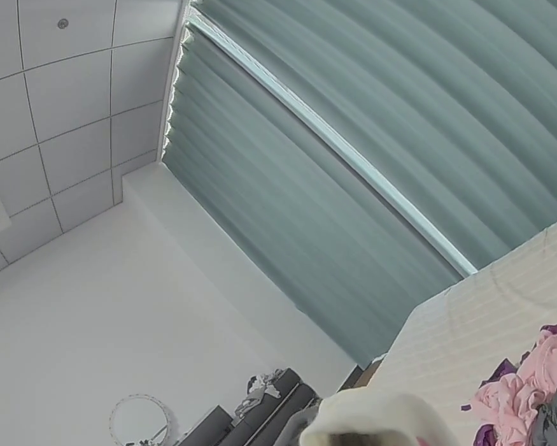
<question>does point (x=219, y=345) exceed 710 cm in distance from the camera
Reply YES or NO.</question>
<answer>NO</answer>
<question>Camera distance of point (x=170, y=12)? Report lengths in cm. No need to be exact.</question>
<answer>211 cm</answer>
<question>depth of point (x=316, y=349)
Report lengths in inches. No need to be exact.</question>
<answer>111 in</answer>
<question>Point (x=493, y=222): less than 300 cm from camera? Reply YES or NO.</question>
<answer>YES</answer>
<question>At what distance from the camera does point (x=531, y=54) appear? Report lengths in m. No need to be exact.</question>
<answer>1.06 m</answer>
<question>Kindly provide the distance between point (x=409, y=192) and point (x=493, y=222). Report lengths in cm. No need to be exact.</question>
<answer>49 cm</answer>
